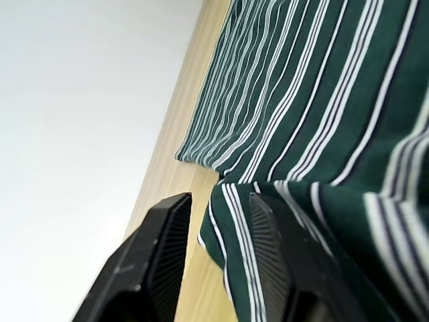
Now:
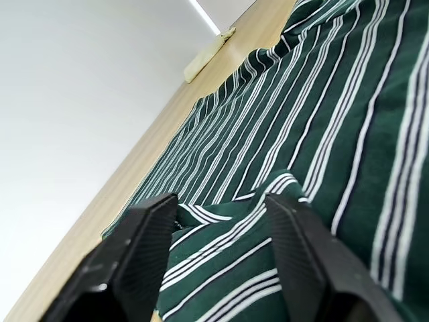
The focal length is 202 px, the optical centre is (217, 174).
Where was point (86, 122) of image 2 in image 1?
[115, 63]
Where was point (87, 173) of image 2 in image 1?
[133, 117]
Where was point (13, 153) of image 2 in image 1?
[63, 110]
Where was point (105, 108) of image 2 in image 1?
[127, 43]
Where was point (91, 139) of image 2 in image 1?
[125, 81]
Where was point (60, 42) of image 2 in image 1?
out of view
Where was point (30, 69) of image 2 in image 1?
[46, 18]
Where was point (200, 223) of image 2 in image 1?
moved
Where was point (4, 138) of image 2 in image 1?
[50, 96]
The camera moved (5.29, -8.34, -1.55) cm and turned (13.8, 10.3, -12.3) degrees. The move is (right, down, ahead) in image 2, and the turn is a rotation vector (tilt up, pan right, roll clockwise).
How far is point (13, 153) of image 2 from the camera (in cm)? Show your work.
In image 1: (63, 110)
Lens distortion: small
Corrected for the turn = (63, 110) rotated by (-13.8, -10.3, 12.3) degrees = (25, 117)
Parallax in y = 117 - 153 = -36 px
Pixels from centre = 117 - 174 = -57 px
Depth = (focal length * move down - pixels from centre * move ahead) / parallax = (202 * (-8.34) - (-57) * (-1.55)) / (-36) = (-1684.68 - 88.35) / (-36) = -1773.03 / (-36) = 49.3 cm
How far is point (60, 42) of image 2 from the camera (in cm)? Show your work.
In image 1: out of view, so can't triangulate
Estimated depth: about 55.2 cm
